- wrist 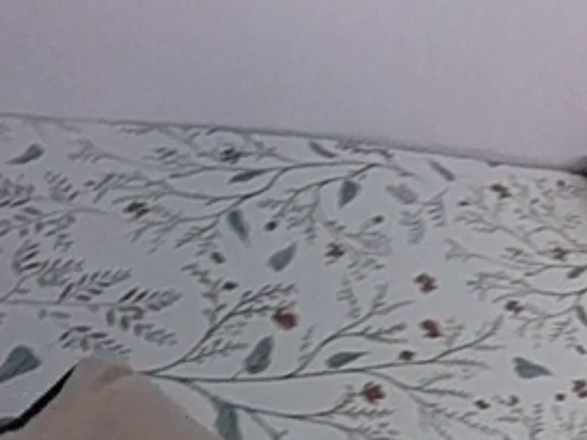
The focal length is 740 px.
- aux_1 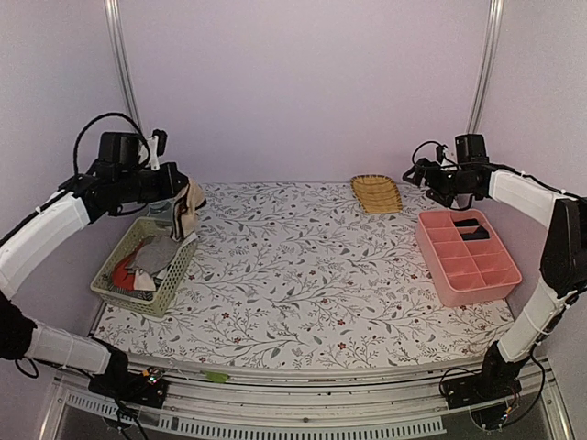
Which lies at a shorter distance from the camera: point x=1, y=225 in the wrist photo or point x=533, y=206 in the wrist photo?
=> point x=1, y=225 in the wrist photo
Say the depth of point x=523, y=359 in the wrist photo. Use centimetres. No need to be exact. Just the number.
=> 51
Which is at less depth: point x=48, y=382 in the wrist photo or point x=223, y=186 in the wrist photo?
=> point x=48, y=382 in the wrist photo
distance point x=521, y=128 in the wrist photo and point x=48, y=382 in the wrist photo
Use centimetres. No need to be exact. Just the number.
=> 45
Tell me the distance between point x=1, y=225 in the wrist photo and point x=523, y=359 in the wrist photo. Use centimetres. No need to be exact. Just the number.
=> 38
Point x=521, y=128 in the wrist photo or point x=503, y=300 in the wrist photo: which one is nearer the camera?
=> point x=503, y=300 in the wrist photo
